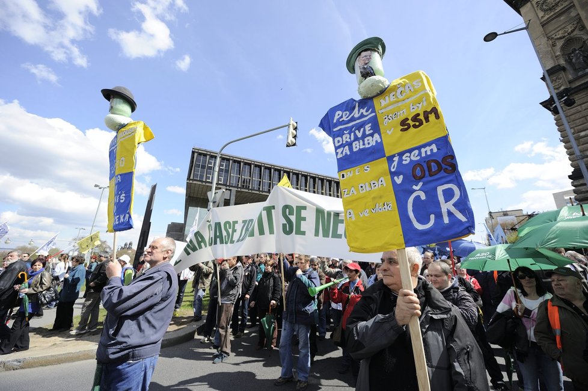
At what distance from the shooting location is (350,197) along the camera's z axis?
234 centimetres

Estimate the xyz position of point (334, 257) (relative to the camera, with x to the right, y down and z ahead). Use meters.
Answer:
(0.64, 0.98, 4.12)

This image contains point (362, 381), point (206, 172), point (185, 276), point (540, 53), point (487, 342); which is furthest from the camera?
point (206, 172)

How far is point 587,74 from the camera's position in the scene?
14391 millimetres

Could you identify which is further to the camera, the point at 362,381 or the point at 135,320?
the point at 135,320

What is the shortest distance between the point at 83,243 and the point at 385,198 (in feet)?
42.3

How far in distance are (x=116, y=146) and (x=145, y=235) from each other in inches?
326

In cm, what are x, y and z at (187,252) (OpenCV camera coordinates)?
(-209, 112, 511)

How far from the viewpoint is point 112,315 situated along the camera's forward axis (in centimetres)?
235

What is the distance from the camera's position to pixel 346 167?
2.42 m

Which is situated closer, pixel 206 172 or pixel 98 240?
pixel 98 240

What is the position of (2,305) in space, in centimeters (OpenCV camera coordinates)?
(-583, 221, 519)

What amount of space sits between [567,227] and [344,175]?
3476mm

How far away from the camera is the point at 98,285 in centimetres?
677

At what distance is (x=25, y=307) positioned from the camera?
536 cm

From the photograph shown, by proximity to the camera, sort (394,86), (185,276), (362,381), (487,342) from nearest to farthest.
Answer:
1. (362,381)
2. (394,86)
3. (487,342)
4. (185,276)

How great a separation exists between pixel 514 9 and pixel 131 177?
27.4 m

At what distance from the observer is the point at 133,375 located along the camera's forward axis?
235 centimetres

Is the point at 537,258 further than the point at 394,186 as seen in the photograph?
Yes

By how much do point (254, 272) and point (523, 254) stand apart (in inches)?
249

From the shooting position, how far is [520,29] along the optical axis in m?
10.2

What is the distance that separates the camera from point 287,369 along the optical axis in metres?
4.32

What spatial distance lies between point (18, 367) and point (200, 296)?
4057 mm
